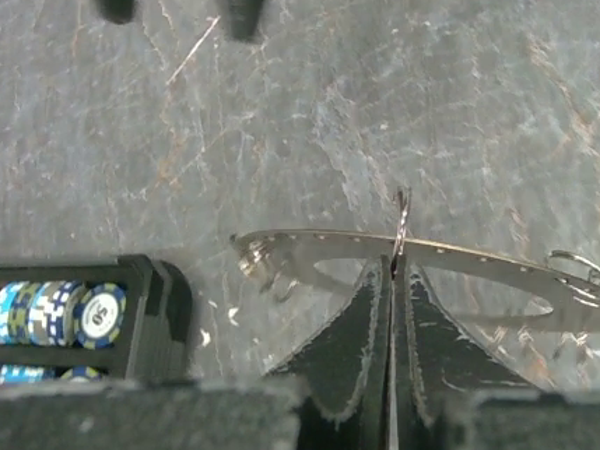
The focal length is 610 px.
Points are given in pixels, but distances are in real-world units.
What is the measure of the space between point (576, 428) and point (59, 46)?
2.024 ft

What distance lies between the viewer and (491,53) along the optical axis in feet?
1.230

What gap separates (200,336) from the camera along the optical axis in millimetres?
422

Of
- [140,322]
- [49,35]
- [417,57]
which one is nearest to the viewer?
[140,322]

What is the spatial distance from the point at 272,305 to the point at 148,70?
23.6 centimetres

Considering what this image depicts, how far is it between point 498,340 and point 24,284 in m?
0.299

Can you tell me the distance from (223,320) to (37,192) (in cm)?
22.0

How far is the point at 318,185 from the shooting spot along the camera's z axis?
0.410 meters

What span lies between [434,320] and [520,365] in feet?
0.801

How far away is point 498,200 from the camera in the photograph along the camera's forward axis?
0.348 meters

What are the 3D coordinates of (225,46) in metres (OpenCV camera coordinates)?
(-0.056, -0.140, 0.484)

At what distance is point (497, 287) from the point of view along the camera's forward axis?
33.6 cm

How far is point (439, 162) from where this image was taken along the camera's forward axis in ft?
1.222

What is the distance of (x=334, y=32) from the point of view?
1.439 ft

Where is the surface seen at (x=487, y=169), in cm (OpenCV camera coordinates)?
(11.4, -3.4, 35.6)

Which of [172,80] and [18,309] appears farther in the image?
[172,80]

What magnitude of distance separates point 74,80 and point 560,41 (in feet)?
1.335

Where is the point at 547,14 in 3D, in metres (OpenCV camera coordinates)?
(0.159, -0.136, 0.363)

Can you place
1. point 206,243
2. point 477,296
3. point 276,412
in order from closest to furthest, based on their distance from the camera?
point 276,412, point 477,296, point 206,243

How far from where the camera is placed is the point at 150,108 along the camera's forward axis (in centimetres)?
50.2

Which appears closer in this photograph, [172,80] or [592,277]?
[592,277]

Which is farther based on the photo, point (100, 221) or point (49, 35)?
point (49, 35)

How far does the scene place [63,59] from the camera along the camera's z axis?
570 mm
